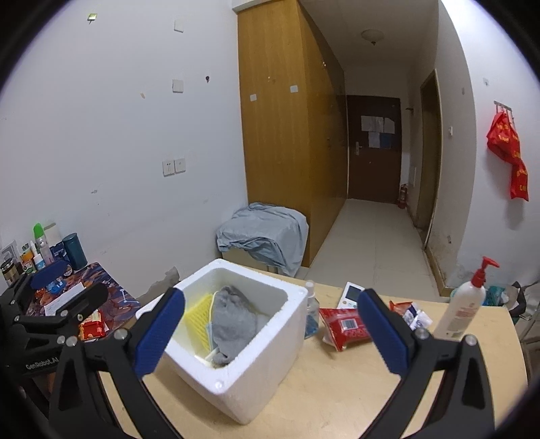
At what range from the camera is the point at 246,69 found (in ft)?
4.498

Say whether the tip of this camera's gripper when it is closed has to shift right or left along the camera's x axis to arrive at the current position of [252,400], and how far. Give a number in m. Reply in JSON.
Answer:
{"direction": "left", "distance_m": 0.023}

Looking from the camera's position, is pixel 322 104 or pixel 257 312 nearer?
pixel 257 312

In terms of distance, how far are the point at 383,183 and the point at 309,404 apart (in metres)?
3.961

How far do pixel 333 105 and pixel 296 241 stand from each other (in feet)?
5.900

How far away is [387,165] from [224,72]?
322.1cm

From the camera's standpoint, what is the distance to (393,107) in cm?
276.1

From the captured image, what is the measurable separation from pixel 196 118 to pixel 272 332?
1.379 metres

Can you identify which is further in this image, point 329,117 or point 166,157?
point 329,117

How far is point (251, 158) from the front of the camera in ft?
5.565

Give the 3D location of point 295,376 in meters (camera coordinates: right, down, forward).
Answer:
(0.043, 0.248, 0.285)

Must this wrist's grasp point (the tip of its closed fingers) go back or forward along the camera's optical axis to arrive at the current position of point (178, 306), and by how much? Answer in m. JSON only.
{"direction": "back", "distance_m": 0.033}

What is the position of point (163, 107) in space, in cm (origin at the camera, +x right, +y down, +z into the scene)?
(-62.1, -71.0, 92.5)

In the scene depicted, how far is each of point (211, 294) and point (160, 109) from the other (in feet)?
3.695

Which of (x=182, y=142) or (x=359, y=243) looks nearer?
(x=182, y=142)

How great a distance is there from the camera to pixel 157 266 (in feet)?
3.595

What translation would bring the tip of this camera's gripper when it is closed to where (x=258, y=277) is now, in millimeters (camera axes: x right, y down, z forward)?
(-19, 33, 167)

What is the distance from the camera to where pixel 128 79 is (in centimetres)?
66.5

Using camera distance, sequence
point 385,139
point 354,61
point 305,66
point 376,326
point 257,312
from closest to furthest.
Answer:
point 376,326, point 257,312, point 305,66, point 354,61, point 385,139

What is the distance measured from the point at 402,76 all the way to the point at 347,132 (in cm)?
169.4

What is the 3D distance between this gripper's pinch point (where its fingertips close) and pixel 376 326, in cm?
6.9

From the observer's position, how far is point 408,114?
8.705ft

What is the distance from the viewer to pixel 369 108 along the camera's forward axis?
117.91 inches

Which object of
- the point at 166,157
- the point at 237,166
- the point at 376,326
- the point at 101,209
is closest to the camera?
the point at 376,326

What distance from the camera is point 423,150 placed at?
2065 mm

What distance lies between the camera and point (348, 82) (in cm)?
294.9

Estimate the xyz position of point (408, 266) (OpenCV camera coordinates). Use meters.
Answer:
(1.370, 0.359, 1.695)
